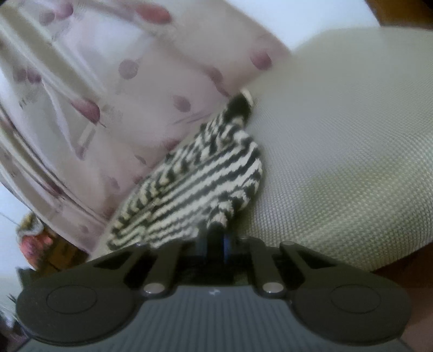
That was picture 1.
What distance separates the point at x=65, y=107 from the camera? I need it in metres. Estimated at 0.620 m.
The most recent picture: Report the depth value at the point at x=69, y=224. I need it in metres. Somewhere near 1.036 m.
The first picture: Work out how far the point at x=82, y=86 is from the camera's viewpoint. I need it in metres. Its depth is about 0.573 m.
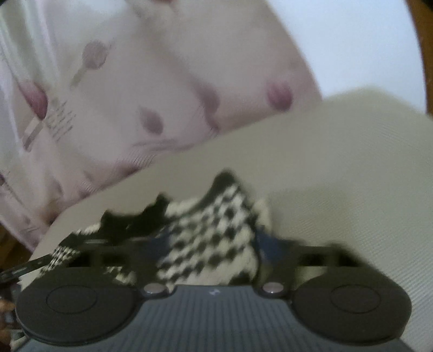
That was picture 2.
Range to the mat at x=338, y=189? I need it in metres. The mat at x=338, y=189 sits about 0.194 m away.
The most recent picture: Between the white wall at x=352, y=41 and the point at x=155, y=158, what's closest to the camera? The white wall at x=352, y=41, I think.
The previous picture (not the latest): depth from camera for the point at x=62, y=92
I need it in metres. About 0.558 m.
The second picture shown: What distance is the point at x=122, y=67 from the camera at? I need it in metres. The depth is 0.379 m.
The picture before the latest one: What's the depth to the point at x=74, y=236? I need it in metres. The camera is 1.038 m from the point at x=74, y=236.
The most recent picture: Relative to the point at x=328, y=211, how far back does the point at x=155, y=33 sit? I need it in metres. Depth difference is 0.144 m.
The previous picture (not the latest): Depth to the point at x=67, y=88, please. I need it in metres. About 0.558 m from the camera.
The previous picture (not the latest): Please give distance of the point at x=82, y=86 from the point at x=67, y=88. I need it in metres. Somewhere around 0.069 m.
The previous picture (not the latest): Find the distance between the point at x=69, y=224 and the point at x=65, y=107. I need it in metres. It's about 0.794 m.
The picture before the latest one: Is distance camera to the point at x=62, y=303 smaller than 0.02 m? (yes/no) No.
